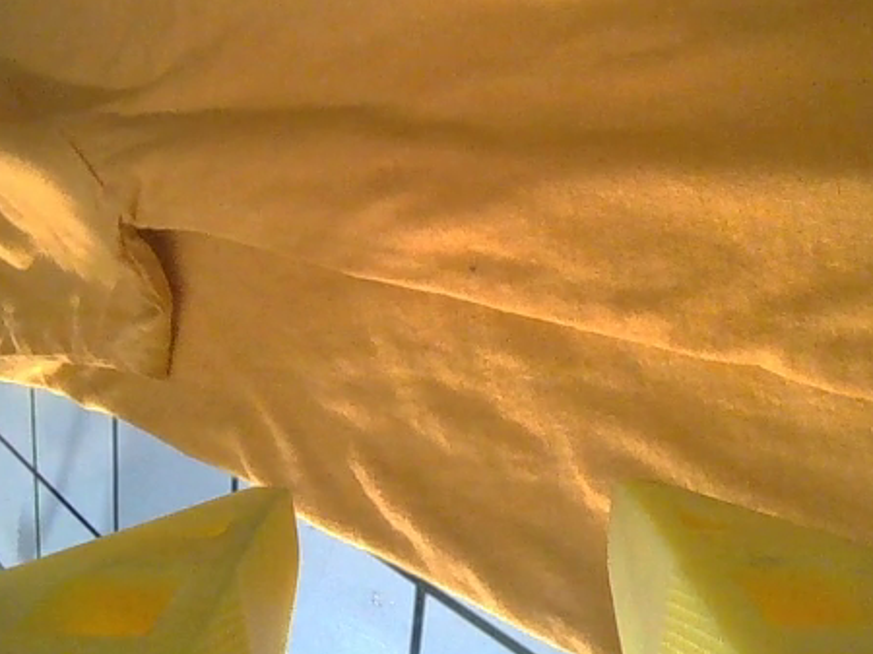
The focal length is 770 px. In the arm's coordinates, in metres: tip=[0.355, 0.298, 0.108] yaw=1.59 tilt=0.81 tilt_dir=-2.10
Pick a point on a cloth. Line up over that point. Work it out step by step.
Cloth: pixel (464, 208)
Where the gripper would land: (738, 376)
Error right in the picture ≈ -0.069 m
Error up in the picture ≈ 0.034 m
Picture right, in the arm's axes = (cos(yaw), sin(yaw)) = (cos(1.59), sin(1.59)) = (-0.019, 1.000)
Picture up, in the arm's axes = (-sin(yaw), cos(yaw)) = (-1.000, -0.019)
Move = error right * picture right + error up * picture up = -0.069 * (-0.019, 1.000) + 0.034 * (-1.000, -0.019) = (-0.033, -0.070) m
Goal = tip + move = (0.355, 0.298) + (-0.033, -0.070) = (0.322, 0.228) m
Distance to move = sqrt((-0.033)^2 + (-0.070)^2) = 0.077 m
Already lined up (within 0.02 m)? 0.077 >= 0.02, so no
